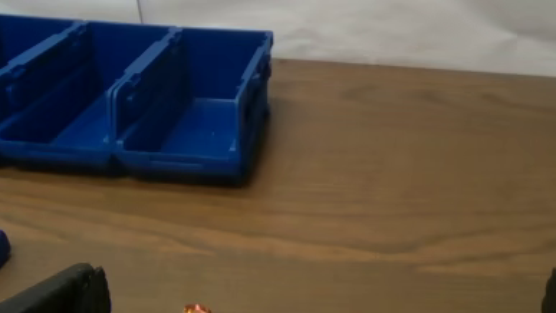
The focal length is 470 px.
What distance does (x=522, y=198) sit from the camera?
375mm

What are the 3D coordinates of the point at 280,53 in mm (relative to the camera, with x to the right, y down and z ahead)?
(5, -134, 608)

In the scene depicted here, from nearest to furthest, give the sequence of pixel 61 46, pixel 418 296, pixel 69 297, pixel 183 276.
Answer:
1. pixel 69 297
2. pixel 418 296
3. pixel 183 276
4. pixel 61 46

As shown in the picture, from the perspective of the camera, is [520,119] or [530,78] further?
[530,78]

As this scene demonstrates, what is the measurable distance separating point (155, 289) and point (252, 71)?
183 mm

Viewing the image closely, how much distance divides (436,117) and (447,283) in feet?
0.741

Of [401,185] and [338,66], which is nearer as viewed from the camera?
[401,185]

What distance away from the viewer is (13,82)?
39.7 centimetres

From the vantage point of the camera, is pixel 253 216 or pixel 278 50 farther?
pixel 278 50

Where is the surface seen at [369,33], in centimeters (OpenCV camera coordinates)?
(11.6, -15.4, 57.4)

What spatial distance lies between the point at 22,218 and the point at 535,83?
554 mm

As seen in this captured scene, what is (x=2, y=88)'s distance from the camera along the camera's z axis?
38.8cm

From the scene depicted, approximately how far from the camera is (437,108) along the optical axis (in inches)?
19.84

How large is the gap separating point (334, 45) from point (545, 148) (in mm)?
280

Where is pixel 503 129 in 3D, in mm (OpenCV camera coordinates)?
(235, -27, 465)

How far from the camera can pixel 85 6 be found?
614 millimetres

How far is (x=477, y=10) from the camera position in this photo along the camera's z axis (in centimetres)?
53.6

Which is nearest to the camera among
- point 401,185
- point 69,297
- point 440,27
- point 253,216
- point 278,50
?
point 69,297

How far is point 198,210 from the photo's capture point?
14.75 inches

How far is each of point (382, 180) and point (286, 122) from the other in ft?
0.419

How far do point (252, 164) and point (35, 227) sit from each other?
0.169m

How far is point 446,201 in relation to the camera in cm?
37.4

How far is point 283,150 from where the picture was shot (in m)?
0.442
